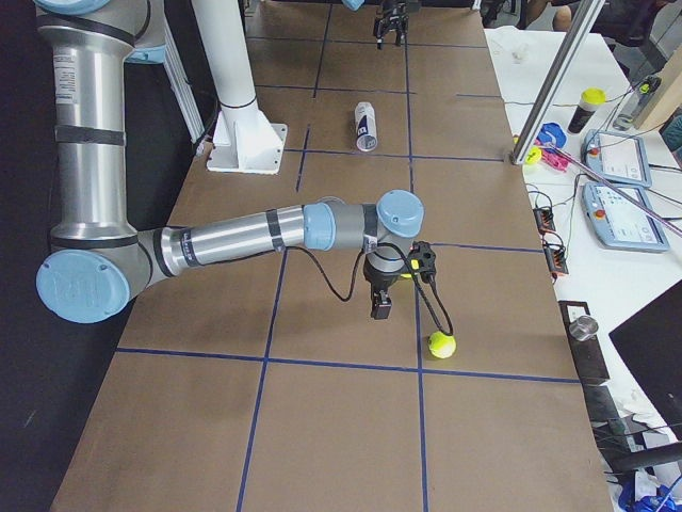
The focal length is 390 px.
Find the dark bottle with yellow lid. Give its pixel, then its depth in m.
(590, 98), 1.557 m
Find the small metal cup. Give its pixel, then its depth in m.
(582, 329), 1.074 m
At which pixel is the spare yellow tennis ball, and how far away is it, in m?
(533, 156), 1.553 m
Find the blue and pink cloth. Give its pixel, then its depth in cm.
(553, 133), 167.6 cm
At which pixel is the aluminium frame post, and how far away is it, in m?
(585, 16), 1.016 m
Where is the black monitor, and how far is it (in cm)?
(650, 339), 88.1 cm
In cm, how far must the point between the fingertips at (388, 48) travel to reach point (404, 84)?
27.1
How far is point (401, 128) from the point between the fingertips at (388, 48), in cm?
29.2
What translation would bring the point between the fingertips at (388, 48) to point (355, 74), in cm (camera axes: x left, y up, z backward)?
11.2, 3.9, -30.2
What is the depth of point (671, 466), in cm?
94.0
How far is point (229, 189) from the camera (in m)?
1.36
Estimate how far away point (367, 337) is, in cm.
105.7
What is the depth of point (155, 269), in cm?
71.4
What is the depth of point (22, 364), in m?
0.84
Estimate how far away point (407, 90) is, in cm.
170.2
